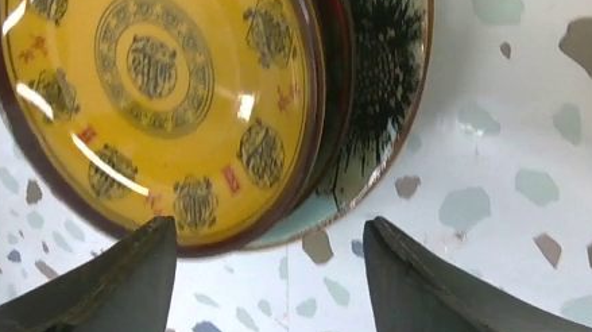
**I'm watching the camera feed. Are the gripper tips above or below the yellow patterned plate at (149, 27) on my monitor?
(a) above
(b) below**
(b)

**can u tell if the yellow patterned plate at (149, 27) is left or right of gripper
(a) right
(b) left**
(b)

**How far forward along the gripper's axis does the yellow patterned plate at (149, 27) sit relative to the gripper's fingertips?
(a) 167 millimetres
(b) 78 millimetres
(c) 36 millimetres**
(b)

